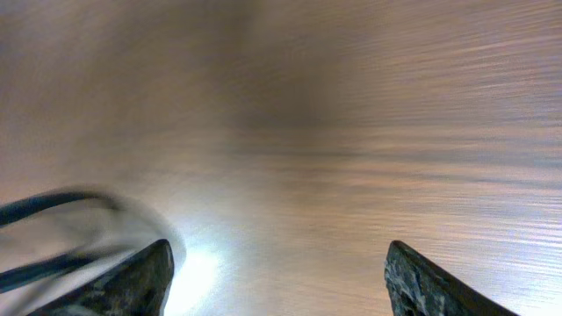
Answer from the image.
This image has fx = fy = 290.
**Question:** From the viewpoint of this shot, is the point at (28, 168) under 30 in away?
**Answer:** Yes.

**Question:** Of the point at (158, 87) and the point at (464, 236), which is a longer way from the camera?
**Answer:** The point at (158, 87).

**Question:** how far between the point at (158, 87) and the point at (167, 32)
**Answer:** 1.7 in.

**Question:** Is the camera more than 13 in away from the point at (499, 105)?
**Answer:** No.

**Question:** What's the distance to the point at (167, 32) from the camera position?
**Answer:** 8.6 in.

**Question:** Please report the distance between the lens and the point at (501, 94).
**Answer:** 5.3 in.

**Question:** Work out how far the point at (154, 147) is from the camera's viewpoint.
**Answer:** 9.2 in.

